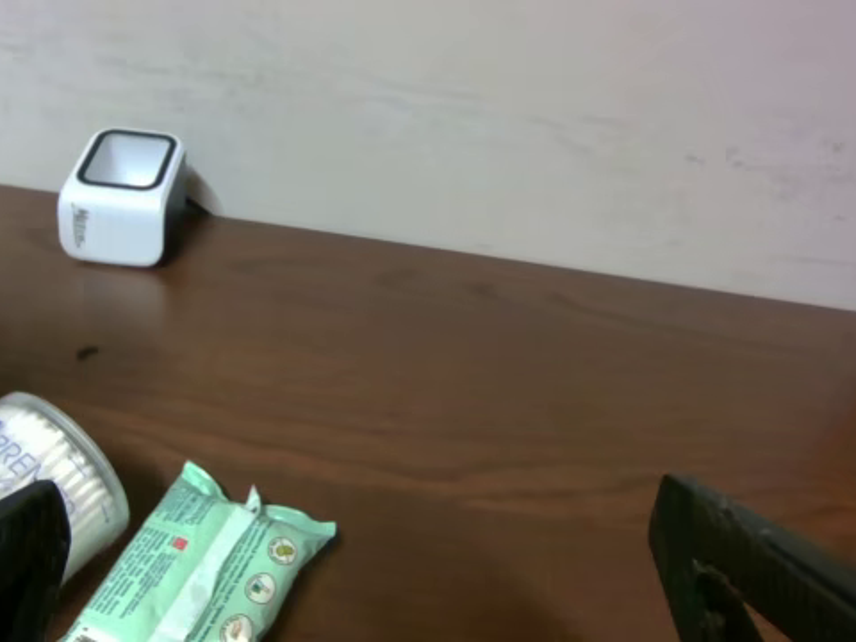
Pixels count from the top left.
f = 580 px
**Question:** Figure out whether the pale green wipes packet at (195,587) lies left or right of the hand. Reply in plain English.
**Answer:** Left, I think.

**Question:** if the hand moves 57 mm straight ahead, does it still fall short of the pale green wipes packet at (195,587)
Reply YES or NO.
**Answer:** YES

